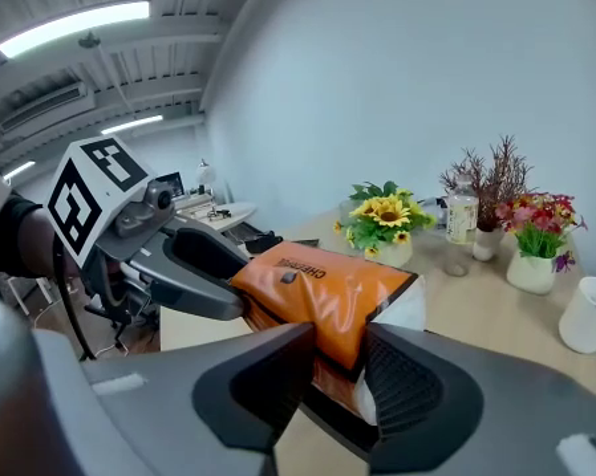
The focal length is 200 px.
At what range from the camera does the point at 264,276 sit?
149 mm

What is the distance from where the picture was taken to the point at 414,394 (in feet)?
0.196

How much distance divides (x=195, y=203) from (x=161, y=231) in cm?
295.0

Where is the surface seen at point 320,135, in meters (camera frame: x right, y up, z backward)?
(0.127, 0.664, -1.203)

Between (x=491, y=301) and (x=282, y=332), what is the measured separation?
1.281 feet

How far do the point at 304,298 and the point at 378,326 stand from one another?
0.048 meters

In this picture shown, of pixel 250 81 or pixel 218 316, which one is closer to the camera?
pixel 218 316

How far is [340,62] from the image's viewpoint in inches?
33.08

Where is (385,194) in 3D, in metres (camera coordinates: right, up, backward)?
(0.317, 0.162, -0.671)

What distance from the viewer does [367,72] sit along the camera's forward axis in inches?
29.14

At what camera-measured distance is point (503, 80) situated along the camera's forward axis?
0.308 metres

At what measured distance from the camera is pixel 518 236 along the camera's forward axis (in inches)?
9.26

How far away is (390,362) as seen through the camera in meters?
0.077

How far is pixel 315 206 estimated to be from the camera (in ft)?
5.061

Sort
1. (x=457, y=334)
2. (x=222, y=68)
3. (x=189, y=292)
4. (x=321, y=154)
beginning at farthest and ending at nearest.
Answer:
(x=222, y=68), (x=321, y=154), (x=457, y=334), (x=189, y=292)

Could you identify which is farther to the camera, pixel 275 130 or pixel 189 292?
pixel 275 130

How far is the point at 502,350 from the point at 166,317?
67.8 cm

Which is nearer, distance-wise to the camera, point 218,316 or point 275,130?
point 218,316

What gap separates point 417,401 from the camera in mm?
58

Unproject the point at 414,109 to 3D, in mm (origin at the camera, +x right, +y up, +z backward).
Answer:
(459, 537, -634)

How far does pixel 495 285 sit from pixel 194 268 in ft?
1.618

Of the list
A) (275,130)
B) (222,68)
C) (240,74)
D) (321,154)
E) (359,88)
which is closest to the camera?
(359,88)

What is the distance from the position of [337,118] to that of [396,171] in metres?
0.489
